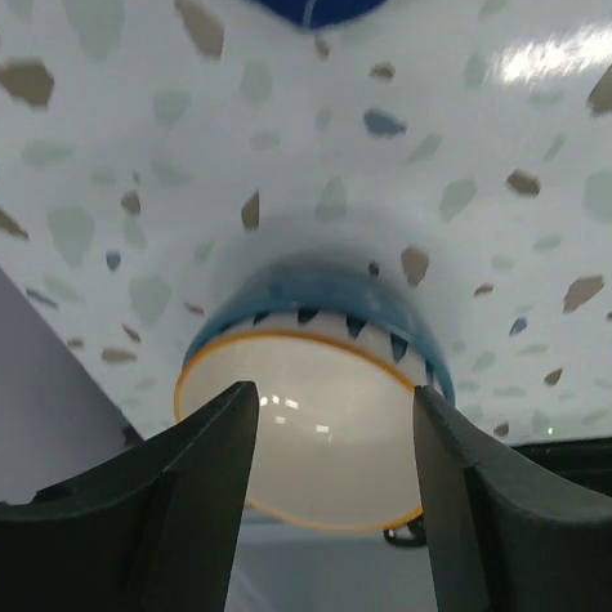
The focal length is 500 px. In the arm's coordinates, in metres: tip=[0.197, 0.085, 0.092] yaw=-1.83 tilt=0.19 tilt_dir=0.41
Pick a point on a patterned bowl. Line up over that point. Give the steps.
Patterned bowl: pixel (347, 432)
Where the gripper would land: (347, 323)
Offset right in the picture ≈ -0.005 m
Offset up in the picture ≈ -0.091 m
Picture right, in the arm's axes = (cos(yaw), sin(yaw)) = (cos(-1.83), sin(-1.83)) = (-0.256, -0.967)
Picture up, in the arm's axes = (-sin(yaw), cos(yaw)) = (0.967, -0.256)
Move = offset right * picture right + offset up * picture up = -0.005 * (-0.256, -0.967) + (-0.091) * (0.967, -0.256) = (-0.087, 0.028) m
New position = tip + move = (0.197, 0.085) + (-0.087, 0.028) = (0.110, 0.113) m
Distance to move = sqrt((-0.087)^2 + 0.028^2) = 0.091 m
Lined up before moving (within 0.02 m)? 0.091 >= 0.02, so no
